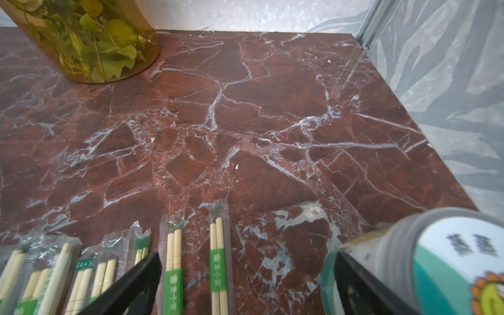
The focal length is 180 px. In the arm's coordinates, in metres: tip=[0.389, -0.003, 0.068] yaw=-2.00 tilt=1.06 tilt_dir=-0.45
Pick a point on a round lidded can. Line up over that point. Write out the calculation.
Round lidded can: pixel (436, 258)
Going straight down, the gripper lands at: (244, 268)
Offset right in the image: about 0.079 m
Offset up in the image: about -0.001 m
Image right, in the arm's axes = (cos(yaw), sin(yaw)) = (cos(-2.00), sin(-2.00)) = (-0.416, -0.909)
Image up, in the arm's axes = (-sin(yaw), cos(yaw)) = (0.909, -0.416)
Move = offset right * image right + offset up * image up = 0.079 * (-0.416, -0.909) + (-0.001) * (0.909, -0.416) = (-0.034, -0.071) m
New position = tip + move = (0.389, -0.003) + (-0.034, -0.071) = (0.355, -0.074) m
Length of the move = sqrt((-0.034)^2 + (-0.071)^2) = 0.079 m
Lined up before moving (within 0.02 m)? 0.079 >= 0.02, so no
